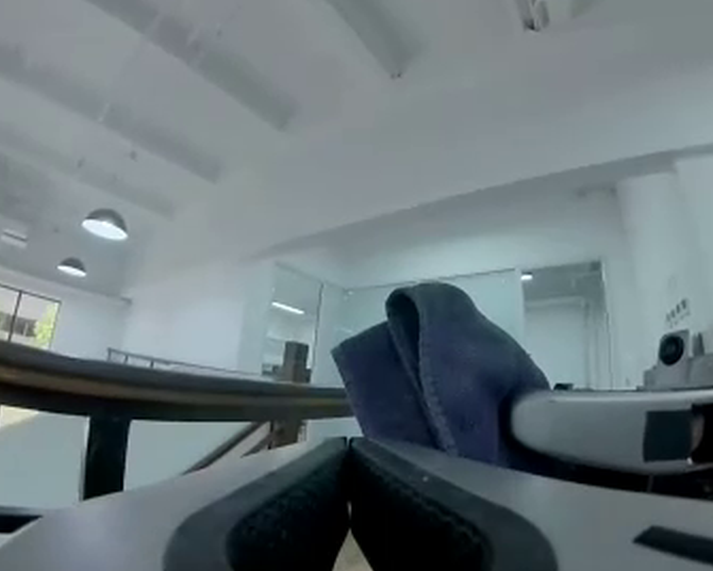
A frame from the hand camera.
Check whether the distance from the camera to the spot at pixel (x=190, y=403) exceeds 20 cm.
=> yes
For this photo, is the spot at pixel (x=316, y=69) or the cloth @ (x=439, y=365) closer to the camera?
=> the cloth @ (x=439, y=365)
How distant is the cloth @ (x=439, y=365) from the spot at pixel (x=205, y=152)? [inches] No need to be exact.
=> 210 in
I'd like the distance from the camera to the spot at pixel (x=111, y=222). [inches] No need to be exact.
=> 142 in
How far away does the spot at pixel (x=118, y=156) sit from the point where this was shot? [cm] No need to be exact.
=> 405 cm
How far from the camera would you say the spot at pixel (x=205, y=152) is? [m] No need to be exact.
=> 4.45 m
